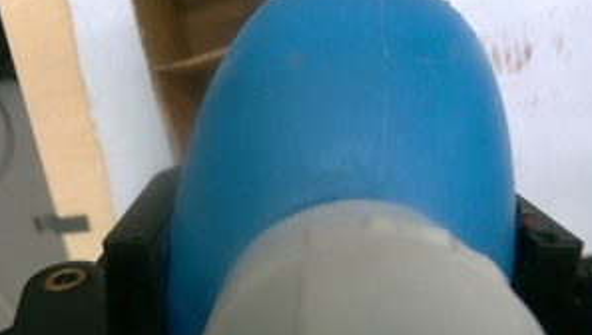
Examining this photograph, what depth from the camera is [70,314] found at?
60 mm

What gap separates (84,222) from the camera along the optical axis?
52.1cm

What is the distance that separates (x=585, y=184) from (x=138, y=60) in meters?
0.52

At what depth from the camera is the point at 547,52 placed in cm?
47.4

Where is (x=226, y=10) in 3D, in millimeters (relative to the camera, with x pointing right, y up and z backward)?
(-75, 168, -460)

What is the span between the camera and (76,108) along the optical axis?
19.54 inches

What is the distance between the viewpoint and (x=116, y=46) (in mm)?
478

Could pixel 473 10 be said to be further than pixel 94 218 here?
No

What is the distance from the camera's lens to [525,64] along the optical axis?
1.562 ft

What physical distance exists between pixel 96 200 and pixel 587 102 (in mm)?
572

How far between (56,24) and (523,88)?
526 mm

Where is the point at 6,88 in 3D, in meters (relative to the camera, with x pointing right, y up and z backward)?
(-0.808, 0.220, -1.165)

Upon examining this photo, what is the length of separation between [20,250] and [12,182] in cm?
20.4

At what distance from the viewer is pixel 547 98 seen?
48.2 cm

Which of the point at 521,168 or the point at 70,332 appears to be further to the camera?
the point at 521,168

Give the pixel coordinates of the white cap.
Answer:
[373, 316]

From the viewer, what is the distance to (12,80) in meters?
1.16

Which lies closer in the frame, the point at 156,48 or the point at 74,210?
the point at 156,48
